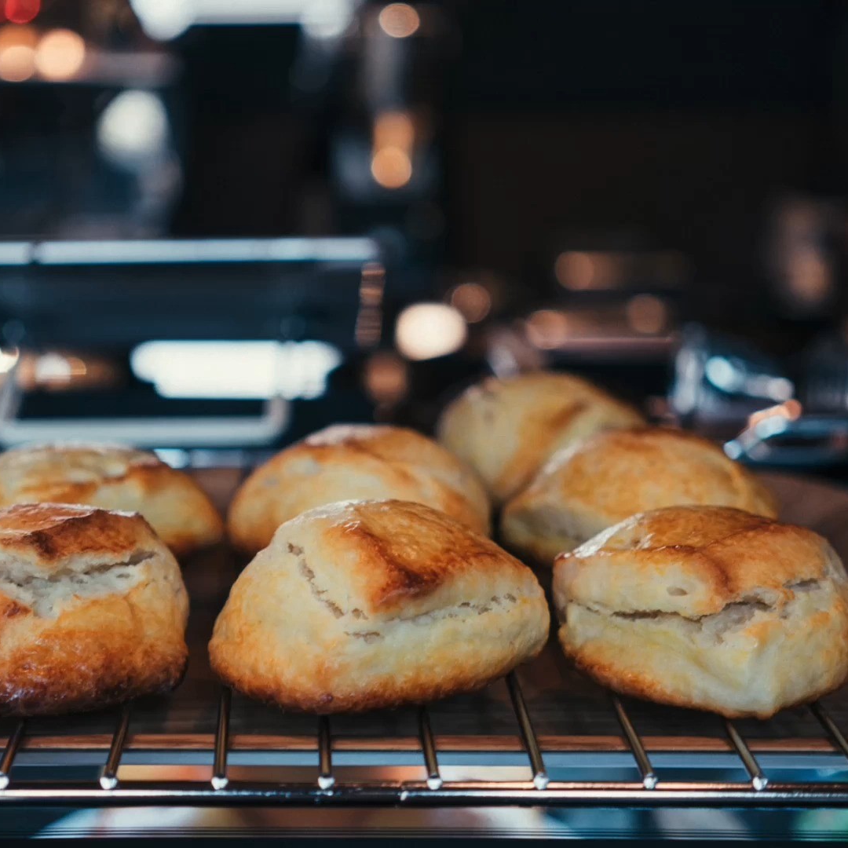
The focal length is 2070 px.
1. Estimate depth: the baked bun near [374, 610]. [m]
0.467 m
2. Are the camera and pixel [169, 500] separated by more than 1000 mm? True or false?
false
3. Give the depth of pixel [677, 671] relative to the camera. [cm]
47.3 cm
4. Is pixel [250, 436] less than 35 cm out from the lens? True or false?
false
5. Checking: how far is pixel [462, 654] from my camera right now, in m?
0.473 m
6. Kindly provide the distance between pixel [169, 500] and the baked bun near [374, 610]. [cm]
9.5 cm
